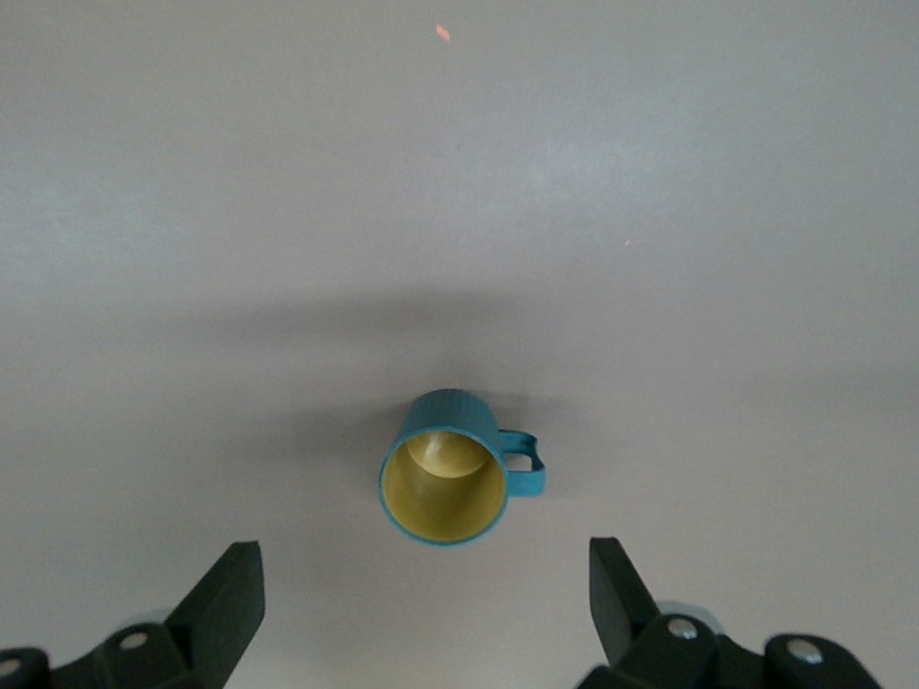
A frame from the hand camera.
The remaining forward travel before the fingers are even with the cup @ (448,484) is 26 cm.
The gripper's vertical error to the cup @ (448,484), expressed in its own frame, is 8 cm down.
